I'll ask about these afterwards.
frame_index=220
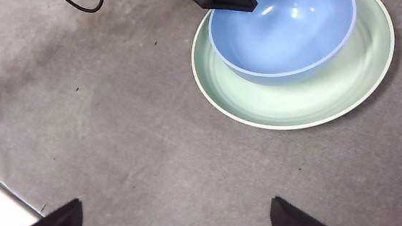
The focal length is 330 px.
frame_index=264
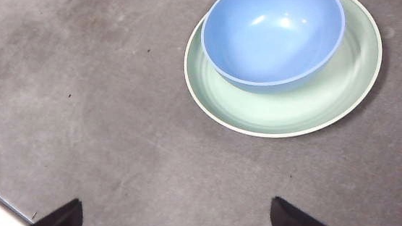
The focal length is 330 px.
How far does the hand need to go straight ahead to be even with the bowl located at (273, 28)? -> about 0.31 m
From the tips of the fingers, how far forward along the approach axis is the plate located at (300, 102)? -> about 0.23 m
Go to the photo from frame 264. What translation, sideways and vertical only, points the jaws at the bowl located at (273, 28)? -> 0.12 m to the right, 0.04 m up
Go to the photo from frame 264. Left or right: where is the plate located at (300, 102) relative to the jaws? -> right
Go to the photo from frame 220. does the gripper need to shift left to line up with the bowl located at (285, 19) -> no
